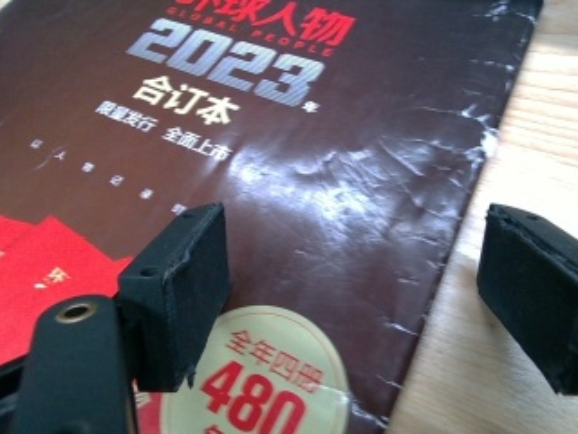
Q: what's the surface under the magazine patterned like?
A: light wood grain
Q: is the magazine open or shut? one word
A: shut
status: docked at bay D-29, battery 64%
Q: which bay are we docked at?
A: bay D-29
Q: Which object, pixel (466, 40) or pixel (275, 342), has more distance to the camera?
A: pixel (466, 40)
Q: With pixel (264, 212) as zero, what's the depth of pixel (277, 38) (inches)? Digits only.
A: 1.3
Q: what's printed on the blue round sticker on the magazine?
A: it's pale yellow-green, not blue; 480 is printed on it
